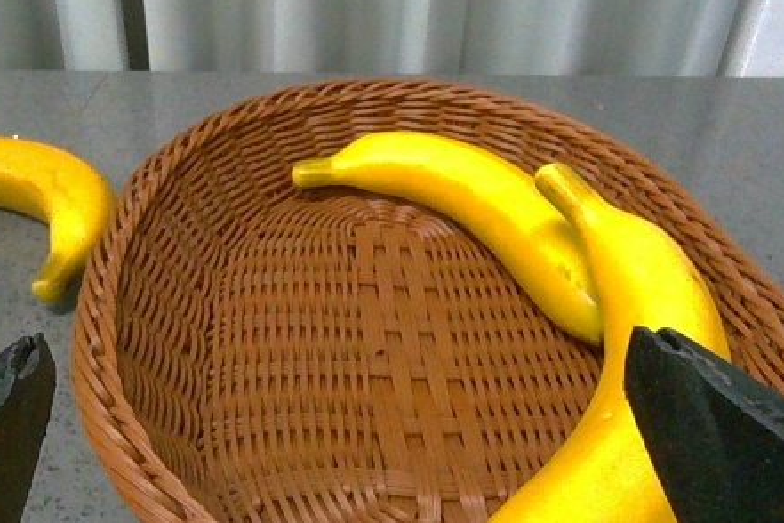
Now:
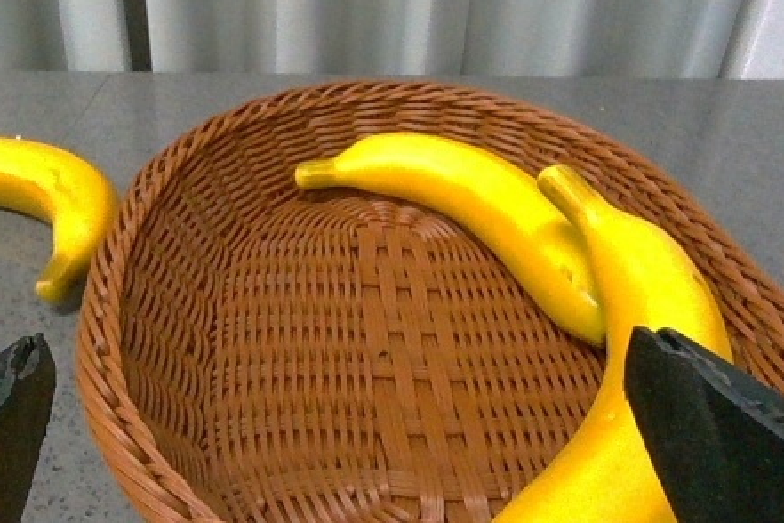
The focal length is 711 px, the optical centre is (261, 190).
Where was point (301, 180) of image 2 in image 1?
[298, 179]
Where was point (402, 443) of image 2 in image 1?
[399, 443]
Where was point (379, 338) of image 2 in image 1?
[376, 337]
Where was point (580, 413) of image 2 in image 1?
[577, 412]
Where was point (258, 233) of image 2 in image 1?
[255, 232]
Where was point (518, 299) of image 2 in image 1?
[515, 298]
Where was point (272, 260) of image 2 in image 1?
[270, 259]
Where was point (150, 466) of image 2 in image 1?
[144, 467]
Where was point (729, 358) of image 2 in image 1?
[727, 357]
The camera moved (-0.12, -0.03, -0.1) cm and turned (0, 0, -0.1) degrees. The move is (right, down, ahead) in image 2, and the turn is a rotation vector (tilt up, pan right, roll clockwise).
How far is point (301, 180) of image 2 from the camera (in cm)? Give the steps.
Match in image 1: (298, 179)
Lens distortion: small
Corrected for the turn = (298, 179) rotated by (0, 0, 0.1) degrees = (298, 179)
Disparity in x = 298 - 301 = -3 px, too small to triangulate
Depth by eye ~ 40.4 cm
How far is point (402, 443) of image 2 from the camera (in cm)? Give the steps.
Match in image 1: (399, 443)
Lens distortion: small
Corrected for the turn = (399, 443) rotated by (0, 0, 0.1) degrees = (399, 443)
Disparity in x = 399 - 402 = -3 px, too small to triangulate
Depth by eye ~ 26.5 cm
